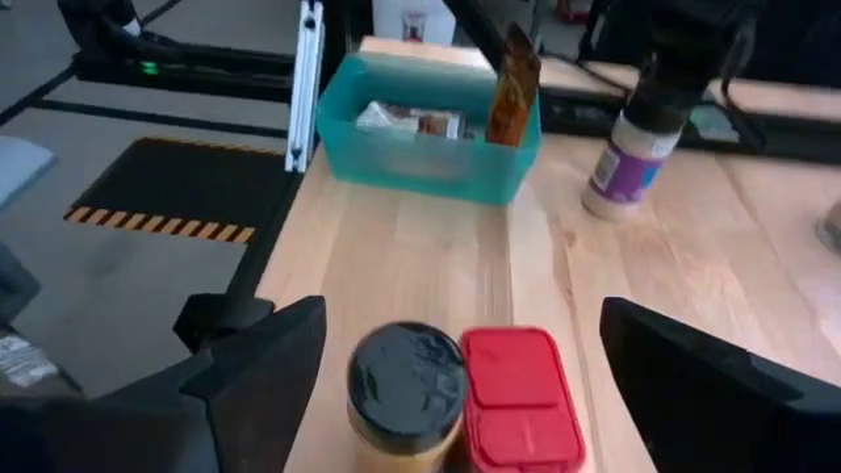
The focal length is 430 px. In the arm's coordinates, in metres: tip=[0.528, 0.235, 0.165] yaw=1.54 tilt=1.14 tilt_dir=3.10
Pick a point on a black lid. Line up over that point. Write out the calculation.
Black lid: at (408, 376)
Spot straight below the gripper: (452, 401)
Error right in the picture ≈ -0.016 m
Error up in the picture ≈ 0.009 m
Picture right, in the arm's axes = (cos(yaw), sin(yaw)) = (cos(1.54), sin(1.54)) = (0.031, 1.000)
Picture up, in the arm's axes = (-sin(yaw), cos(yaw)) = (-1.000, 0.031)
Move = error right * picture right + error up * picture up = -0.016 * (0.031, 1.000) + 0.009 * (-1.000, 0.031) = (-0.009, -0.016) m
New position = tip + move = (0.528, 0.235) + (-0.009, -0.016) = (0.519, 0.219) m
Length of the move = sqrt((-0.009)^2 + (-0.016)^2) = 0.018 m
Lined up already (within 0.02 m)? 0.018 < 0.02, so yes
